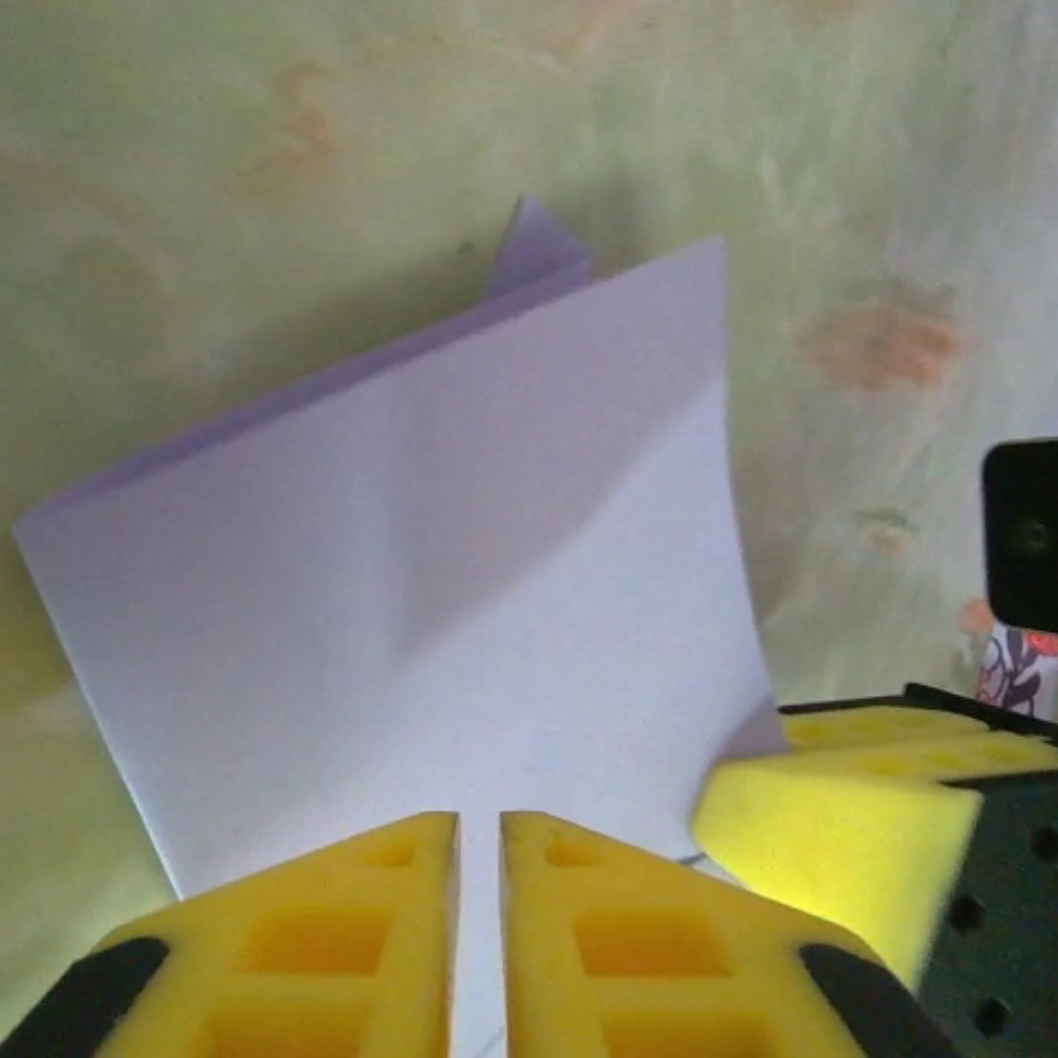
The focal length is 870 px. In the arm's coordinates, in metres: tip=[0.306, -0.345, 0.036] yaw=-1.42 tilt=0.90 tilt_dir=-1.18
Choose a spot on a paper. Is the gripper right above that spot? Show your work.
Paper: pixel (441, 583)
Spot straight below the gripper: (371, 743)
Error right in the picture ≈ 0.013 m
Error up in the picture ≈ 0.017 m
Picture right, in the arm's axes = (cos(yaw), sin(yaw)) = (cos(-1.42), sin(-1.42)) = (0.150, -0.989)
Picture up, in the arm's axes = (-sin(yaw), cos(yaw)) = (0.989, 0.150)
Move = error right * picture right + error up * picture up = 0.013 * (0.150, -0.989) + 0.017 * (0.989, 0.150) = (0.019, -0.010) m
Target = tip + move = (0.306, -0.345) + (0.019, -0.010) = (0.325, -0.355) m
Distance to move = sqrt(0.019^2 + (-0.010)^2) = 0.021 m
Lined up (within 0.02 m)? 0.021 >= 0.02, so no
